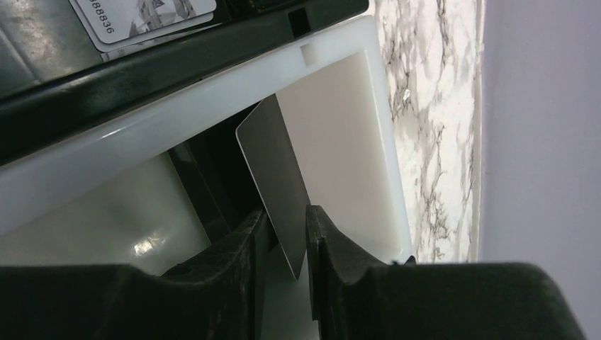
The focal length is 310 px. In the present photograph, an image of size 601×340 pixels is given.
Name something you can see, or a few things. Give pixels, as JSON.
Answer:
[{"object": "grey card", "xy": [272, 163]}]

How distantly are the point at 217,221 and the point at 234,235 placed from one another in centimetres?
6.7

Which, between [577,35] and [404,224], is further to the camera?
[577,35]

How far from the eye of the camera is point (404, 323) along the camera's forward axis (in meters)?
0.030

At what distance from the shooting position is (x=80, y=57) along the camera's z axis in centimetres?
12.0

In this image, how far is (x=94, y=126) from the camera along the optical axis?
63mm

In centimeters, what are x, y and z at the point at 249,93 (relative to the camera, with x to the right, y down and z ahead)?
(-1.4, -2.1, 8.2)

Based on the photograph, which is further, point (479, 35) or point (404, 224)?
point (479, 35)

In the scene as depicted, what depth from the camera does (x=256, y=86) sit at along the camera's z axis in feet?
0.274

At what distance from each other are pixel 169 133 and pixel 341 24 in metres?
0.066

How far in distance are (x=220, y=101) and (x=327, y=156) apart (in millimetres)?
84

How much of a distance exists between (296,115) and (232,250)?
82 mm

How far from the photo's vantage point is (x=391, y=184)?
0.137 metres

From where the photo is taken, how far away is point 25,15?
4.27 inches

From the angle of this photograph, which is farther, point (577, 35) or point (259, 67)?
point (577, 35)

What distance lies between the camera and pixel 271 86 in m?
0.087

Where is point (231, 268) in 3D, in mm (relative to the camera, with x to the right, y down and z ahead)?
(-17, 23, 74)

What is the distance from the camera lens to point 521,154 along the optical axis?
396mm
